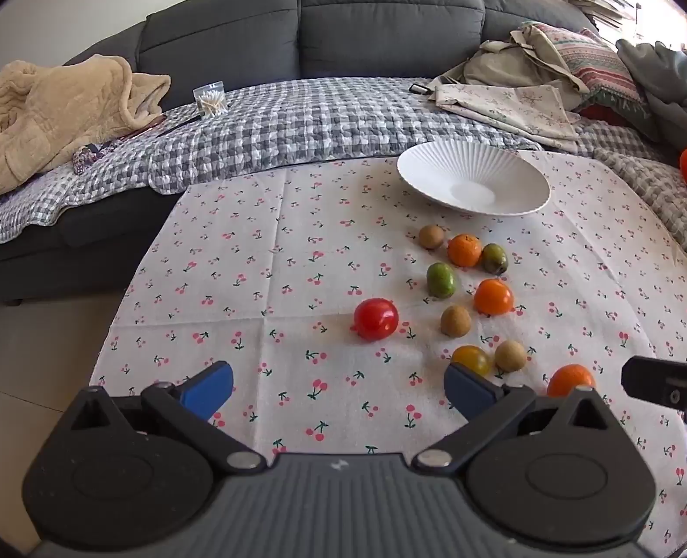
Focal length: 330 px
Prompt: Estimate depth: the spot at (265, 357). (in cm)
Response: 27.3

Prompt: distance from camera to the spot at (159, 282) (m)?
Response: 0.351

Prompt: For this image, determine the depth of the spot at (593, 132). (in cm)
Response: 50.9

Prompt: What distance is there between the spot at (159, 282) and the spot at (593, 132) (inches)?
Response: 34.3

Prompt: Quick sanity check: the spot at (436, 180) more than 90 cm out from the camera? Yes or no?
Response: No.

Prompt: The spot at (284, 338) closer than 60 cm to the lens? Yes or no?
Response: Yes.

